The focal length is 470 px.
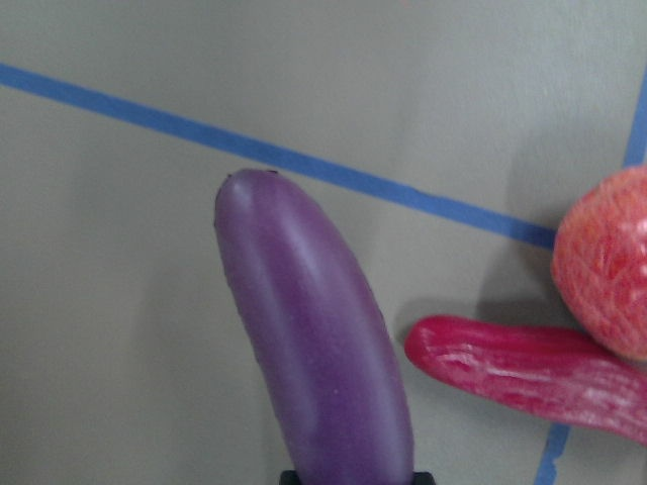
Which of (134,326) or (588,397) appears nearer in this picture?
(588,397)

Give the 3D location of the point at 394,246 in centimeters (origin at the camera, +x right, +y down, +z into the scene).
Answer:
(3.5, 0.1, 23.1)

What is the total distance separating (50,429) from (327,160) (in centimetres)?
19.2

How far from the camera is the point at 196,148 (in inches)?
9.10

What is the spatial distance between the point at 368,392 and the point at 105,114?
0.629 ft

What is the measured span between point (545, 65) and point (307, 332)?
0.194 meters

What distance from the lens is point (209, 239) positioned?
9.09 inches

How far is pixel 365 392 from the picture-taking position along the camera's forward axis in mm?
121

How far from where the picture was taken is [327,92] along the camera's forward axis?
0.231 metres

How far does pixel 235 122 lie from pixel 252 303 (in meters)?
0.133

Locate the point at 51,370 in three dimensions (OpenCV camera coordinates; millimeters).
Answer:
(-135, 62, 232)

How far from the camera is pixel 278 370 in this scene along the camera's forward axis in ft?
0.405

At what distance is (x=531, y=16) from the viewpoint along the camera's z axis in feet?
0.757

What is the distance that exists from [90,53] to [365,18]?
13.7cm

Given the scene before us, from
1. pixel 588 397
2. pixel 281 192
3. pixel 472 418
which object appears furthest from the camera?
pixel 472 418

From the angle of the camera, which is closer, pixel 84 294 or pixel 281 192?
pixel 281 192

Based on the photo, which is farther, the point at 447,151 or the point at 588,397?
the point at 447,151

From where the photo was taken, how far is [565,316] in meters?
0.226

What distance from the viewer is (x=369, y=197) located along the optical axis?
231mm

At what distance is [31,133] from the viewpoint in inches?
9.11

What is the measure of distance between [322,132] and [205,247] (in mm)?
81

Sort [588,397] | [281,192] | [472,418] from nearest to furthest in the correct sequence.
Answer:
[281,192]
[588,397]
[472,418]

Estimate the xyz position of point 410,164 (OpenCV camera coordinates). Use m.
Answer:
(0.043, -0.040, 0.231)
